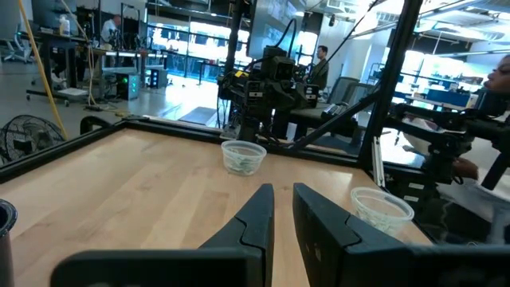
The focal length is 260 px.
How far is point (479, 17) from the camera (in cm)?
429.6
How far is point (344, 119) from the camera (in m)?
0.760
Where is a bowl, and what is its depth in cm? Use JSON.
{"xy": [237, 160], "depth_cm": 57.5}
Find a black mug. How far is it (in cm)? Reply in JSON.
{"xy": [8, 210], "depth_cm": 22.3}
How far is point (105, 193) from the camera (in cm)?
42.7
